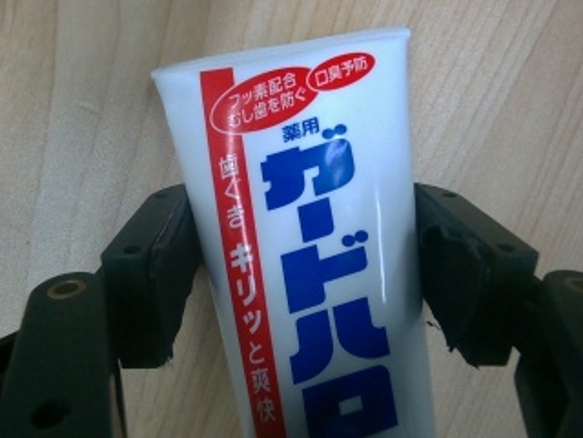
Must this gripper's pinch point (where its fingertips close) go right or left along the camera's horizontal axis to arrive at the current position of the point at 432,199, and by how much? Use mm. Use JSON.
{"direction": "right", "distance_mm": 26}

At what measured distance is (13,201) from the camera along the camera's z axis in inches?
4.04

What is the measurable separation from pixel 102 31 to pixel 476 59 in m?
0.099

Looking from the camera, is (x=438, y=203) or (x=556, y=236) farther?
(x=556, y=236)

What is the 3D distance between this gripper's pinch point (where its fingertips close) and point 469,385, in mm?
63

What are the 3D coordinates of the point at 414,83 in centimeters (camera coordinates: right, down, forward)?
(3.3, -3.6, 10.7)

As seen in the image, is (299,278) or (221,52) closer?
(299,278)

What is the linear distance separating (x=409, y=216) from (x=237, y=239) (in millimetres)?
36

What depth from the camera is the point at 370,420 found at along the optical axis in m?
0.079

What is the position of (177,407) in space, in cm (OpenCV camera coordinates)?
(-3.2, 5.2, 10.8)

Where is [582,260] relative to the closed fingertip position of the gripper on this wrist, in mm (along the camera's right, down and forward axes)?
(75, 9, 0)

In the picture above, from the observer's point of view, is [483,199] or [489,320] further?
[483,199]

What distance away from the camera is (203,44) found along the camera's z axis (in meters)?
0.103

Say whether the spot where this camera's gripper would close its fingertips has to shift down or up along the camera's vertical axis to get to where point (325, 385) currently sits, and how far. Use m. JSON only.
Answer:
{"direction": "down", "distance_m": 0.031}

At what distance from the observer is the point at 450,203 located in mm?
84

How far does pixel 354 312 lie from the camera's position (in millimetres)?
79

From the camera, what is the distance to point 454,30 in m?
0.107

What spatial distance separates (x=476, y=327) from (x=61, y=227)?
0.102 metres

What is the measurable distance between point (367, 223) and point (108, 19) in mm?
86

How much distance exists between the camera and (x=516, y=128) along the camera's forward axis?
10.9 centimetres

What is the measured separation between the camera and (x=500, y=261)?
0.221 feet

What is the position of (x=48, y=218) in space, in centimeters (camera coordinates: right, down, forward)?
(-6.6, 0.0, 10.3)

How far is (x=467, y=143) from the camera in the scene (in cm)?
10.8

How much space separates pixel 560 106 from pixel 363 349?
86 mm
